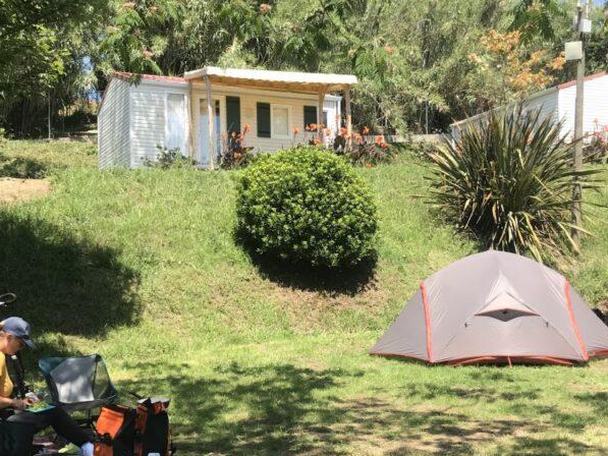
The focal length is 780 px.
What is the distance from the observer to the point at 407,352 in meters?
10.2

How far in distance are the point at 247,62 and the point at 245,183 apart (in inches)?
597

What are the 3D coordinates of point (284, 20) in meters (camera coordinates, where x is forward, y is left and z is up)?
(27.42, 0.68, 7.30)

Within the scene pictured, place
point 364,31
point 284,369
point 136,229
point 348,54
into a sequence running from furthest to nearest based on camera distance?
point 364,31 > point 136,229 > point 284,369 > point 348,54

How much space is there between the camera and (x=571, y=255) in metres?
16.3

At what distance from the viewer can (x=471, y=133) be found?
16130mm

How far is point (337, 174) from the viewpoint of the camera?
537 inches

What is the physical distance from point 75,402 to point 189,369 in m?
3.57

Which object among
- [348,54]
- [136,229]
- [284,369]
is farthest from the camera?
[136,229]

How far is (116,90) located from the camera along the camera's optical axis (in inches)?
901

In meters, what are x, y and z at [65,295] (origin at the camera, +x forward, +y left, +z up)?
(11.89, 3.63, -1.03)

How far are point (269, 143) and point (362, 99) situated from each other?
1099 cm

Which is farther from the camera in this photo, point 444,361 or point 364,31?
point 364,31

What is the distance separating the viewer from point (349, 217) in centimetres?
1336

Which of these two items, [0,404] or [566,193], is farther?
[566,193]

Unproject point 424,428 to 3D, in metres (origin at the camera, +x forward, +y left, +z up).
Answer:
(6.79, -1.04, -1.74)

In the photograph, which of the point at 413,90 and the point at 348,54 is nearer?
the point at 348,54

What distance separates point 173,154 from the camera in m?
21.1

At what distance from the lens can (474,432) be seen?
21.7ft

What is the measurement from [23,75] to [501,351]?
6994 mm

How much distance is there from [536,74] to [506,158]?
79.7 ft

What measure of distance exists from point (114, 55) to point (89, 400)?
111 inches

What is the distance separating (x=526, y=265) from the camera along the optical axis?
34.7 feet
